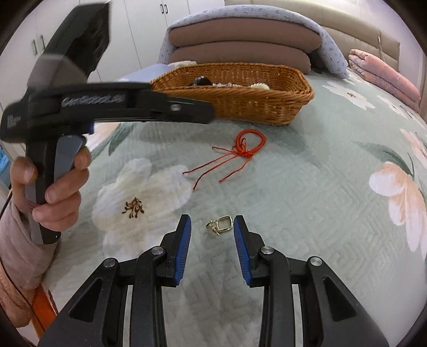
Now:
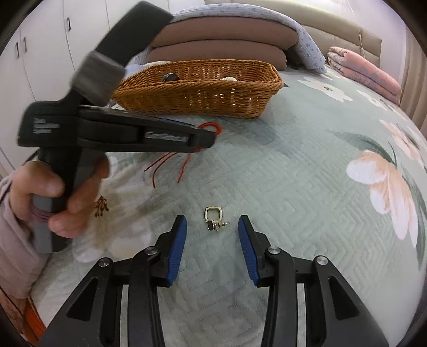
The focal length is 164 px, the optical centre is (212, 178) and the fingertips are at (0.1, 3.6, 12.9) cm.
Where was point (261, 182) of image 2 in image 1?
[294, 191]
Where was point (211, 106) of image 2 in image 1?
[244, 112]
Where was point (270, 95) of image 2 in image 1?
[301, 105]
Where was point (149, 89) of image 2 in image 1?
[183, 92]
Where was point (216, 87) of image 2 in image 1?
[252, 95]
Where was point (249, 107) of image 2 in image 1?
[281, 115]
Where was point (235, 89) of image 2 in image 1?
[269, 98]
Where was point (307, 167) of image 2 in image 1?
[334, 178]
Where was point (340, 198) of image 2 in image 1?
[361, 210]
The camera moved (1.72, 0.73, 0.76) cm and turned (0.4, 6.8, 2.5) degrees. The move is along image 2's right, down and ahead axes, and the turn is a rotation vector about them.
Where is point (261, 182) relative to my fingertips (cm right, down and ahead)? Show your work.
Same point in image 1: (294, 191)
Lens distortion: too large to triangulate
Estimated depth: about 15.0 cm
Right of the camera = (x - centre x) * depth / focal length = (261 - 212) * 15.0 / 164 = 4.5 cm
Down from the camera = (y - centre y) * depth / focal length = (182 - 178) * 15.0 / 164 = 0.4 cm
From the fingertips = (right, down, depth) - fingertips = (4.5, 0.4, 15.0) - (0.1, 3.6, 12.9) = (4.4, -3.2, 2.1) cm
Between the fingers? no
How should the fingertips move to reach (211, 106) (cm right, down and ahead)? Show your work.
Same point in image 1: (244, 112)
Lens distortion: too large to triangulate
Estimated depth: about 21.3 cm
Right of the camera: about -0.2 cm
Down from the camera: about -9.9 cm
From the fingertips = (right, down, depth) - fingertips = (-0.2, -9.9, 21.3) - (0.1, 3.6, 12.9) = (-0.3, -13.5, 8.4) cm
Between the fingers? no
